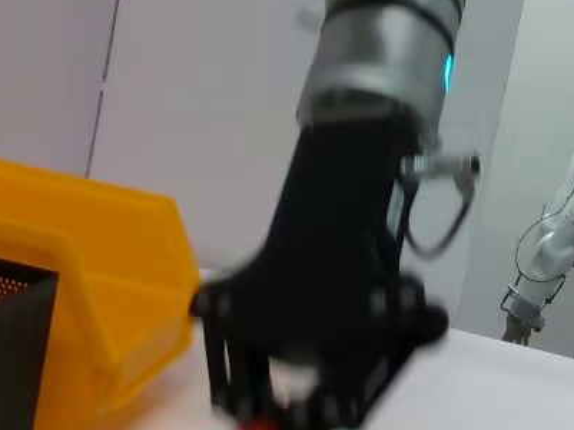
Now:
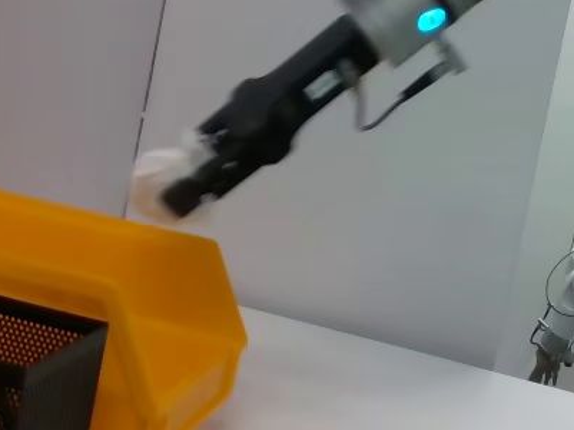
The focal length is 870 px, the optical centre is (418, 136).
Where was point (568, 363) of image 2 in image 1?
[538, 328]
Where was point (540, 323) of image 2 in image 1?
[510, 289]
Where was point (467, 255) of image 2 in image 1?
[429, 217]
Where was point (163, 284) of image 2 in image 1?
[120, 241]
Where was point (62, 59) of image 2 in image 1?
[18, 21]
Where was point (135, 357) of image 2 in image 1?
[87, 308]
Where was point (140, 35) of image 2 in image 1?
out of view
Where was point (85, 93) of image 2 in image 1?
[43, 57]
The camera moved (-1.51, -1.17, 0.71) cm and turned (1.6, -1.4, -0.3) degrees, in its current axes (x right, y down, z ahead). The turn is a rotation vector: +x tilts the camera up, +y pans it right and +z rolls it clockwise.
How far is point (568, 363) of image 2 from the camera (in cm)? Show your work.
Same point in image 1: (538, 328)
Lens distortion: small
Without the rotation = (538, 328) rotated by (-1.6, 1.4, 0.3) degrees = (560, 355)
Disparity in x = 560 - 568 = -8 px, too small to triangulate
Depth ≈ 188.2 cm
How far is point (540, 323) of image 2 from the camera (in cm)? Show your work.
Same point in image 1: (510, 289)
Lens distortion: small
Without the rotation = (510, 289) rotated by (-1.6, 1.4, 0.3) degrees = (531, 315)
Disparity in x = 531 - 540 = -9 px, too small to triangulate
Depth ≈ 190.9 cm
